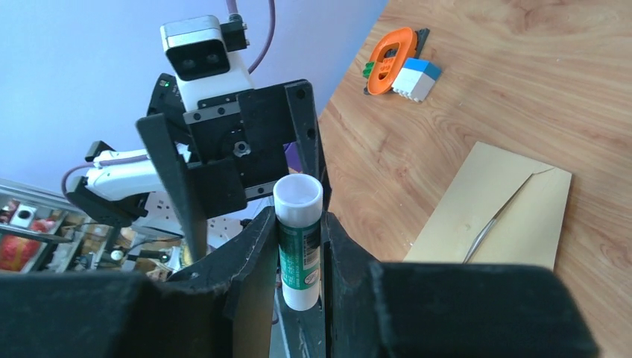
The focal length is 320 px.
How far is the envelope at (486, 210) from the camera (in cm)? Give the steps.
True span ~ 14.5 cm
Edge pixels: (439, 201), (561, 225)
Span in pixels = sqrt((561 - 439)**2 + (225 - 201)**2) = 124 px
Depth = focal length * true span / span in pixels = 320 * 14.5 / 124 = 37.4 cm
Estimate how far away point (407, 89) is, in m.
0.54
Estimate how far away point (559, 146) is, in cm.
33.6
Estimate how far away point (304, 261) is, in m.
0.14
